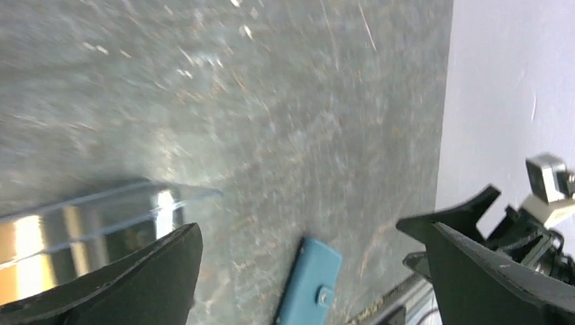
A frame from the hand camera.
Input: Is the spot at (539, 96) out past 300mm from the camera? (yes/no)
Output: Yes
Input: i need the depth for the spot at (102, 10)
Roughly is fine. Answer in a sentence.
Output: The distance from the camera to the spot at (102, 10) is 234mm.
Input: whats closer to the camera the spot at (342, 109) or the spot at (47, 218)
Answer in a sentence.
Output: From the camera's viewpoint, the closer of the spot at (342, 109) and the spot at (47, 218) is the spot at (47, 218).
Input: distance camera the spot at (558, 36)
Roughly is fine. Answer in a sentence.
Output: Looking through the camera, the spot at (558, 36) is about 690mm away.
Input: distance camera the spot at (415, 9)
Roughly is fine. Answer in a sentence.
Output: The scene depth at the spot at (415, 9) is 615mm.
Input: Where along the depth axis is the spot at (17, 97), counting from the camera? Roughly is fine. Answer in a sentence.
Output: From where the picture was taken, the spot at (17, 97) is about 205mm away.
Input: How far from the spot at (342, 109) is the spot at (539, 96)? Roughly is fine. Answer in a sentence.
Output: The direct distance between the spot at (539, 96) and the spot at (342, 109) works out to 489mm.
